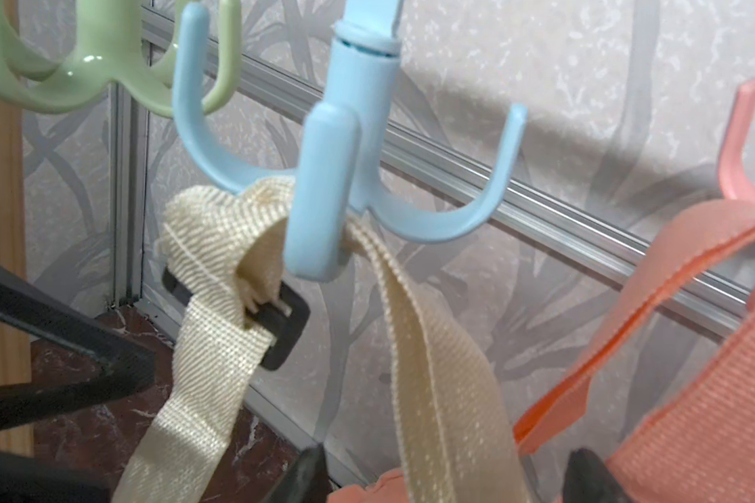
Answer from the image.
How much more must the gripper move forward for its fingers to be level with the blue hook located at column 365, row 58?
2.2 cm
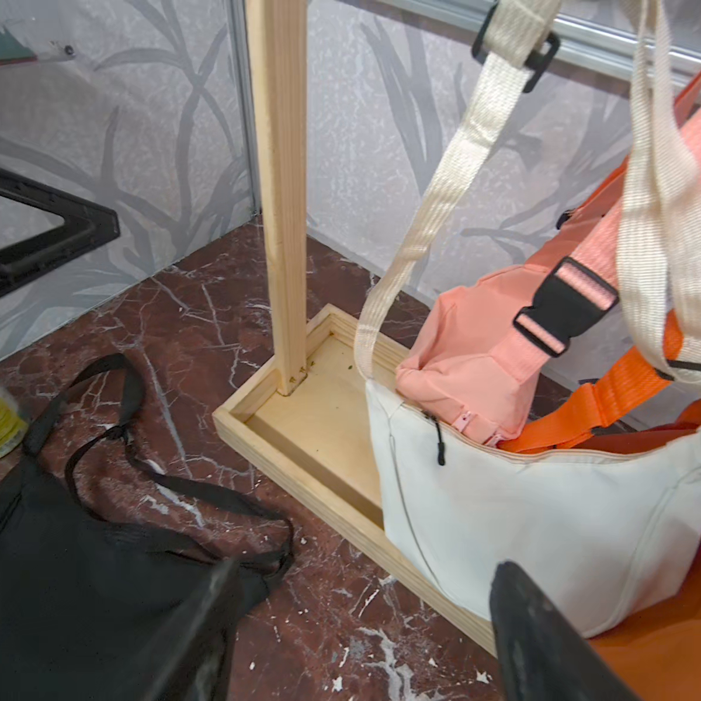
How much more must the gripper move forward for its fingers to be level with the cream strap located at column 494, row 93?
19.4 cm
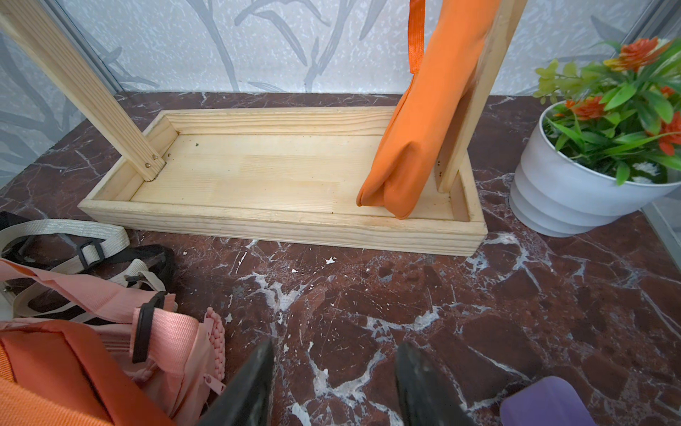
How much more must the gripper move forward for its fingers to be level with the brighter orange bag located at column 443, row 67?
10.0 cm
